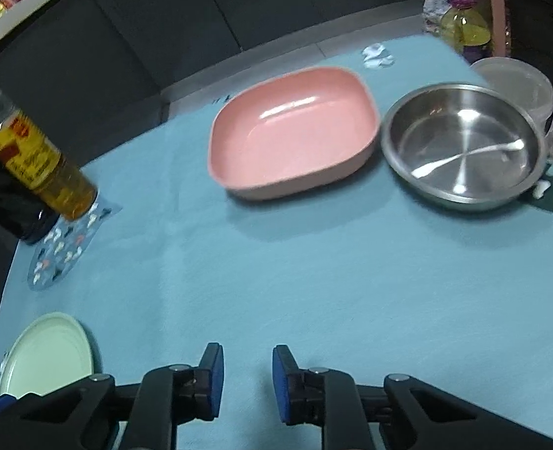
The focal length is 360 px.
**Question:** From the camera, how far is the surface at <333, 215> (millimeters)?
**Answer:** Maybe 259 millimeters.

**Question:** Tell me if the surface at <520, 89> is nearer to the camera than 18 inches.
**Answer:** no

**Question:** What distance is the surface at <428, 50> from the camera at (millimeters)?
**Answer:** Close to 340 millimeters.

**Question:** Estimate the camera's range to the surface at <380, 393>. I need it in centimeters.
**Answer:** Close to 8.6 centimeters.

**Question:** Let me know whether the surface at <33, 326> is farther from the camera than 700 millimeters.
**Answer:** no

